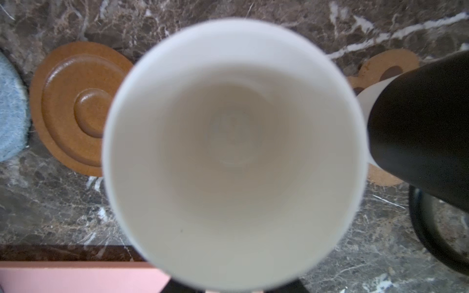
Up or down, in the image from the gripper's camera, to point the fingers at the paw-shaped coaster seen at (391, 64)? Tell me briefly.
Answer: Up, toward the paw-shaped coaster seen at (391, 64).
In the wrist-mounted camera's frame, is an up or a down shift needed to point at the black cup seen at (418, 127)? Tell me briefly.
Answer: Shift up.
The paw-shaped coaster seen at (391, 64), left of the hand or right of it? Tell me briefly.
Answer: Right, judging by the image.
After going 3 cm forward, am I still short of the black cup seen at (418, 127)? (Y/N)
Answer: N.
